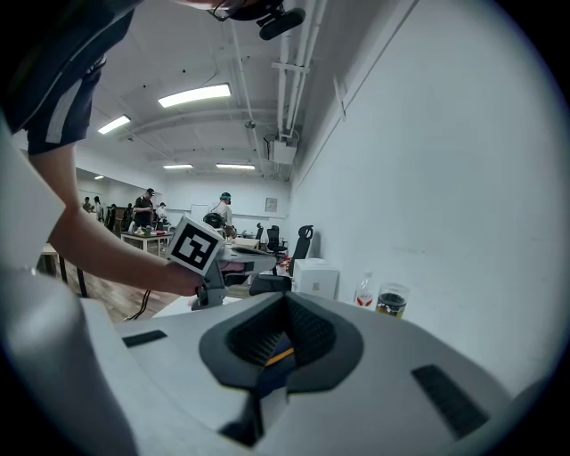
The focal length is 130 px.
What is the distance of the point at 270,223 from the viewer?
471.6cm

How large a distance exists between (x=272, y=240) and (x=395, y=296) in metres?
4.095

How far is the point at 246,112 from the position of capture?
7.519ft

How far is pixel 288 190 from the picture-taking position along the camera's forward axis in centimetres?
469.3

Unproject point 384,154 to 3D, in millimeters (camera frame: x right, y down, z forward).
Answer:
(498, -355, 526)

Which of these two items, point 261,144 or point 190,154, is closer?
point 261,144

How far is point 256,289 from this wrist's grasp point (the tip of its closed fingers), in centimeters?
135.7

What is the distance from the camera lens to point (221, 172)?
4.478 m

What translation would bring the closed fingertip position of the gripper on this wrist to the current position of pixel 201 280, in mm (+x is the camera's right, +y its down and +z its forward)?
(-131, 40, 92)

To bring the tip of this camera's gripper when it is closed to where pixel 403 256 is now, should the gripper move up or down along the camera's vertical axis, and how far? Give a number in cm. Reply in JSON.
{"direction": "down", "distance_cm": 6.7}

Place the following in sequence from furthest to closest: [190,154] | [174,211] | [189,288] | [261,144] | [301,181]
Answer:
[174,211], [190,154], [261,144], [301,181], [189,288]

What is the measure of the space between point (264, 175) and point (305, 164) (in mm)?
2456

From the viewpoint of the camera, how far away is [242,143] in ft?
11.289

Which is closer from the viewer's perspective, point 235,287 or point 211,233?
point 211,233

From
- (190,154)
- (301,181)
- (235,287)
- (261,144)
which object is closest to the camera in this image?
(235,287)

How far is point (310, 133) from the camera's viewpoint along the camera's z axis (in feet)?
7.328

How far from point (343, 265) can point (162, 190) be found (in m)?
6.647

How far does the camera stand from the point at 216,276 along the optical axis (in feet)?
0.631

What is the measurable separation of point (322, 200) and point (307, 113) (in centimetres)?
200.3

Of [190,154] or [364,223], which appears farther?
[190,154]

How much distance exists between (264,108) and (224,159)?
239.3 centimetres

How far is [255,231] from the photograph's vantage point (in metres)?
4.715

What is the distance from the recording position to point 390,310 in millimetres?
201

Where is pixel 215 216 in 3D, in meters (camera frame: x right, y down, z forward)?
(-1.087, -0.151, 2.034)

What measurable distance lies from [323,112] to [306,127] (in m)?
0.982

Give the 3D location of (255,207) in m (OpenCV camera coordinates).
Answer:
(-1.000, -0.648, 4.672)

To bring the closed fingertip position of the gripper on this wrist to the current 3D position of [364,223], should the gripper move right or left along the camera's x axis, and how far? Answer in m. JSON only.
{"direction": "right", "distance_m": 0.467}
